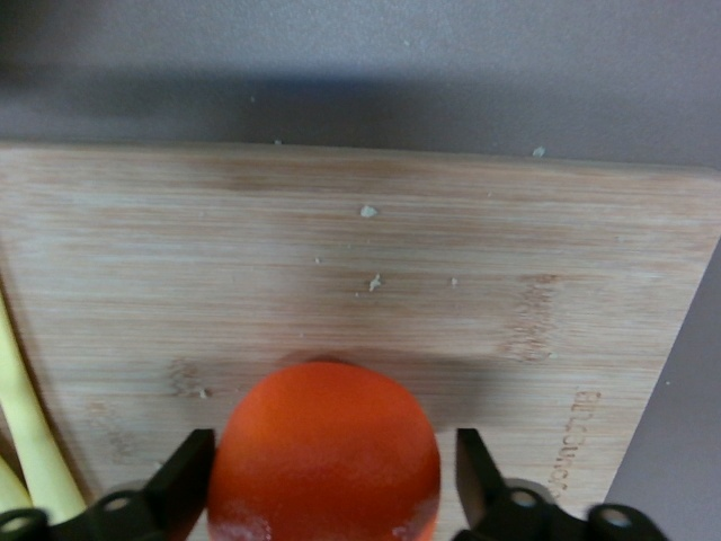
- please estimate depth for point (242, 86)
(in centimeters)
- About 13.0cm from the camera.
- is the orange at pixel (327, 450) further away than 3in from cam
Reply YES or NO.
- YES
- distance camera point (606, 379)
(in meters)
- It's 0.165m away.
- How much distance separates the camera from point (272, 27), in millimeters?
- 123mm or so.
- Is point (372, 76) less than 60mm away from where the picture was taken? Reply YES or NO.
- NO
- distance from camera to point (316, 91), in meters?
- About 0.131m from the camera.
